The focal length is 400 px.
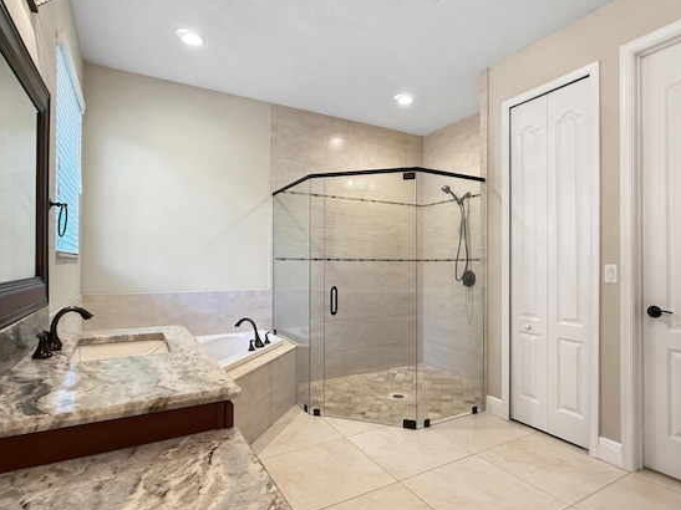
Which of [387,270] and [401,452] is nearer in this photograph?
[401,452]

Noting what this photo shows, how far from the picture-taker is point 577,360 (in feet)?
7.91

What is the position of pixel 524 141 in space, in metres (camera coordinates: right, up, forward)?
(1.28, 0.79, 2.73)

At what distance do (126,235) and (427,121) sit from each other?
123 inches

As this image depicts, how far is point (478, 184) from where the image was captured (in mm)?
3096

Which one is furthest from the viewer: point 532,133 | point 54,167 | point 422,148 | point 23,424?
point 422,148

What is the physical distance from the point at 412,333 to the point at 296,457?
1.47 meters

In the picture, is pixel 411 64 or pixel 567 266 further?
pixel 411 64

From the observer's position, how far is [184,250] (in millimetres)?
3401

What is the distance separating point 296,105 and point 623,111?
2672 millimetres

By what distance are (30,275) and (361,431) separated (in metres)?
2.06

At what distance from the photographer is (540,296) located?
2615mm

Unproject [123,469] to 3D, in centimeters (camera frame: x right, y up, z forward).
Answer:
(-43, -43, 80)

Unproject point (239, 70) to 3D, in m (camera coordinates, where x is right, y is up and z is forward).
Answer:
(-0.80, 1.46, 3.16)

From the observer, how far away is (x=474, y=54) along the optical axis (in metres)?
2.84

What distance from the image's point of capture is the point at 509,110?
111 inches

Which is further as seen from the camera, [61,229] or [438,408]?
[438,408]

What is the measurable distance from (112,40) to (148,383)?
2.75 meters

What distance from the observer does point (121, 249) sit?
10.5 ft

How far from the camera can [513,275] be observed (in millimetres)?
2793

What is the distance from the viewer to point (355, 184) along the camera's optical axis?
3440 millimetres

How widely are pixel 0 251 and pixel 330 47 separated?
238cm

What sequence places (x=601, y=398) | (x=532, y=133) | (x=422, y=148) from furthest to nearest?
(x=422, y=148), (x=532, y=133), (x=601, y=398)
